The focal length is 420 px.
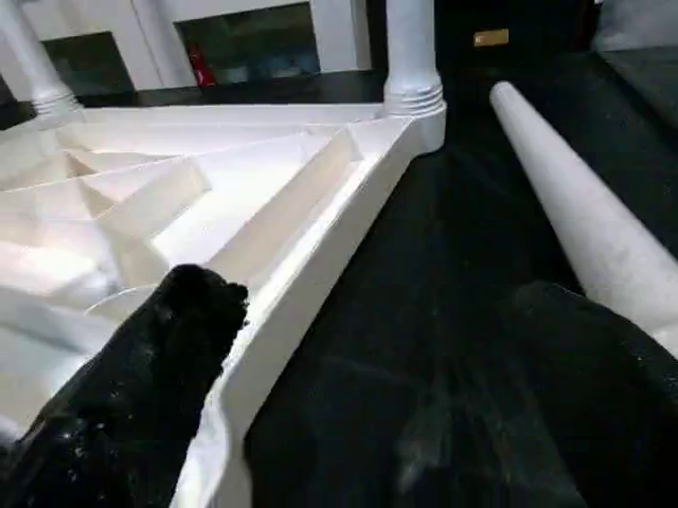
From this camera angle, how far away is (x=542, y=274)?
250 mm

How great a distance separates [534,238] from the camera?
0.278m

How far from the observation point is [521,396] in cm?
18.7

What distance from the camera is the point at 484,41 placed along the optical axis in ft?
2.490

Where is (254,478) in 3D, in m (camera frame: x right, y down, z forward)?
(-0.036, 0.094, 0.177)

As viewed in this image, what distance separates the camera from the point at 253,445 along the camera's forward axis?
0.190m

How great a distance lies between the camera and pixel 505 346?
21.1 centimetres

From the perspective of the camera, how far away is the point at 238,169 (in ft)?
1.399

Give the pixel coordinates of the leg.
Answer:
[572,202]

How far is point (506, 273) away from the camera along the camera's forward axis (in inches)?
10.06
